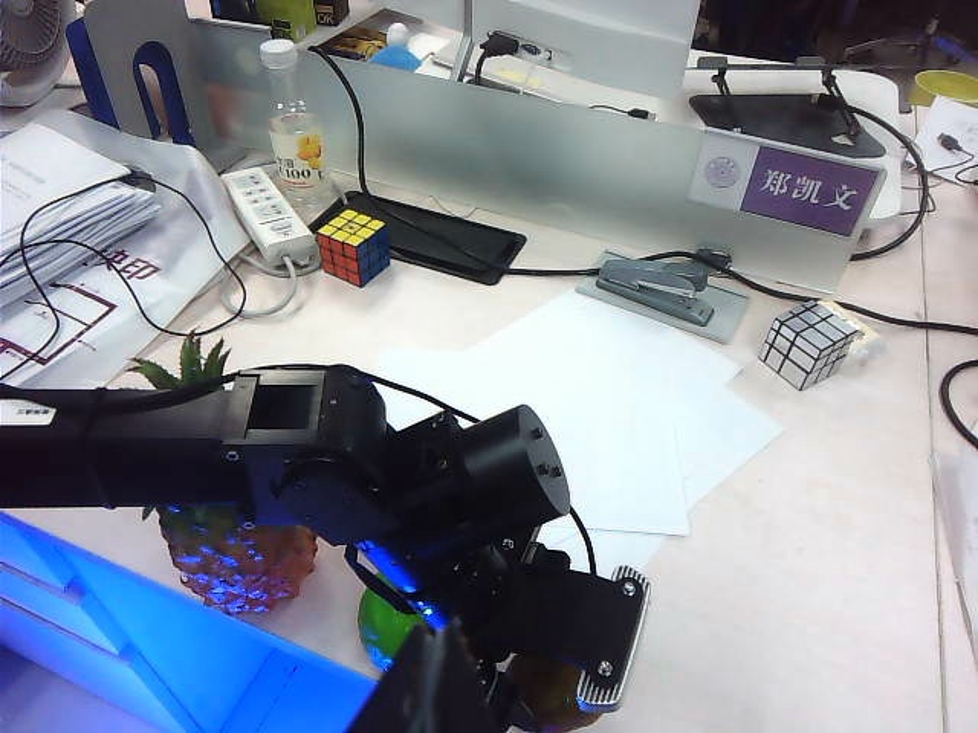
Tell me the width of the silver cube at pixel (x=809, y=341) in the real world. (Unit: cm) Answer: 8.2 cm.
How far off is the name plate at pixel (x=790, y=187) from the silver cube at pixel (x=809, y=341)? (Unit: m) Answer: 0.183 m.
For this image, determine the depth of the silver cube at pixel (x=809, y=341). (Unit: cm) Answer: 68.4 cm.
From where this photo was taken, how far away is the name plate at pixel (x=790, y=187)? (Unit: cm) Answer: 75.3 cm.
